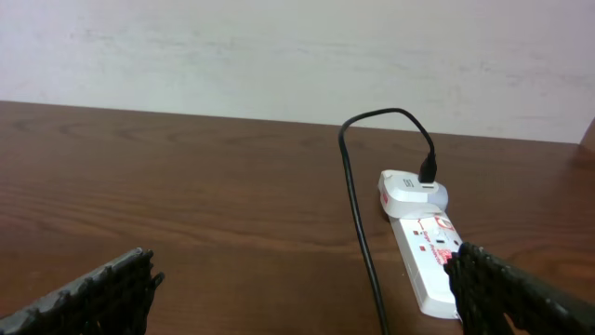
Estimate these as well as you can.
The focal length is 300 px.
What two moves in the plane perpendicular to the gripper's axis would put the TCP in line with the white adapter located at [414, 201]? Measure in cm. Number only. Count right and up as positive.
[12.9, -10.0]
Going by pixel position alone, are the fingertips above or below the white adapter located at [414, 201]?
below
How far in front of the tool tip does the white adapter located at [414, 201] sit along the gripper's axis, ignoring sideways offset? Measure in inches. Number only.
8.4
